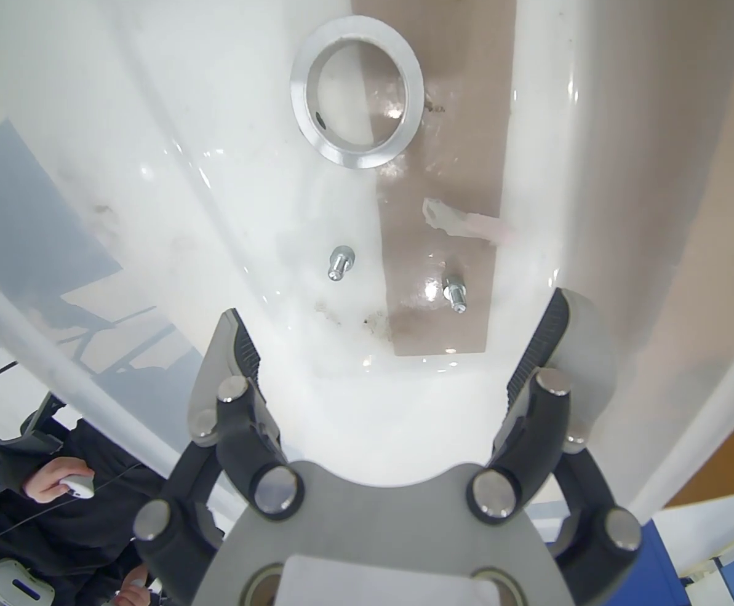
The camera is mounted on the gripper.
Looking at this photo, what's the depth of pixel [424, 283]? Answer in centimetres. 17.1 cm
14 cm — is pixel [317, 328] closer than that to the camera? no
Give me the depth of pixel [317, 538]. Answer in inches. 2.1 in
